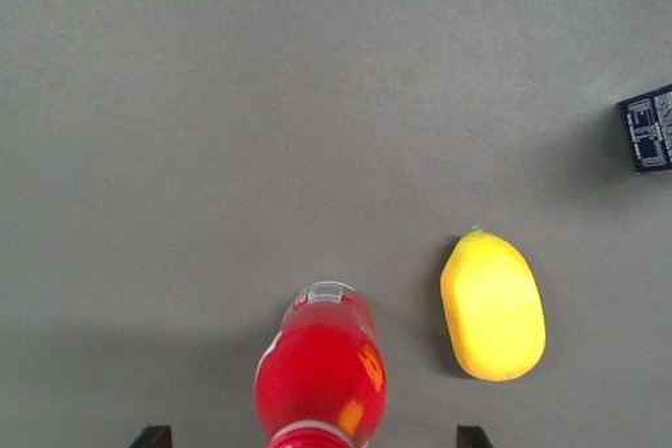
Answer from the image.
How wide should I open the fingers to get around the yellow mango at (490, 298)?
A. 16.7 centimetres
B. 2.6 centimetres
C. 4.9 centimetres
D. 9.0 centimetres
C.
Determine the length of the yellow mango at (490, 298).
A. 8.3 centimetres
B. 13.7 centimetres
A.
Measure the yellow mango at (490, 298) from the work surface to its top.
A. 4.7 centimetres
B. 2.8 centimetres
A.
